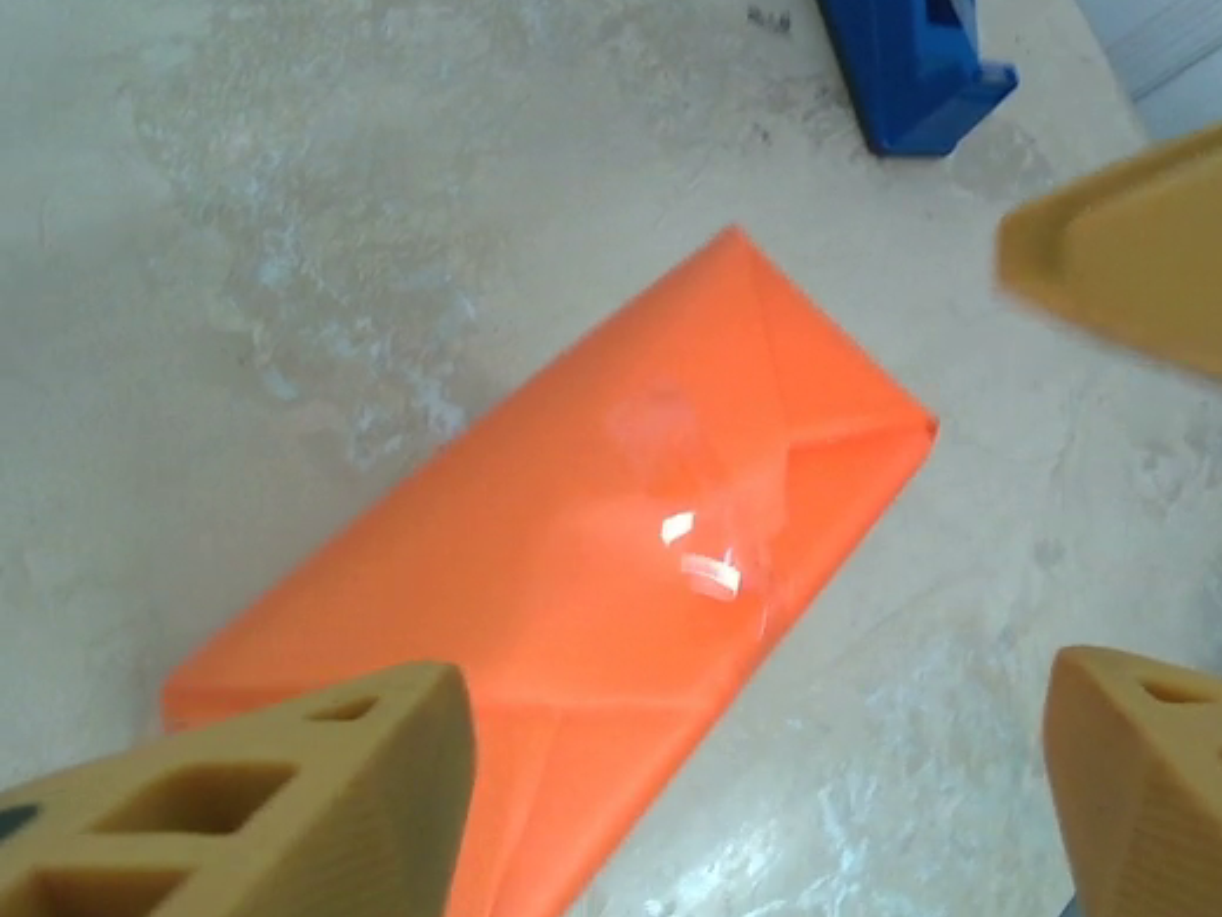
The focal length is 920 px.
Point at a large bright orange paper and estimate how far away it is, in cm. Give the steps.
Location: (623, 534)
Opposite edges: (435, 459), (710, 726)
Apparent span = sqrt((710 - 435)**2 + (726 - 459)**2) = 383 px
Physical span ~ 7.0 cm
Depth = focal length * physical span / apparent span = 920 * 7.0 / 383 = 16.8 cm
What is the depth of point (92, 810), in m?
0.065
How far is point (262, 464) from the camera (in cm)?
28.0
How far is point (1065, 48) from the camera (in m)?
0.647
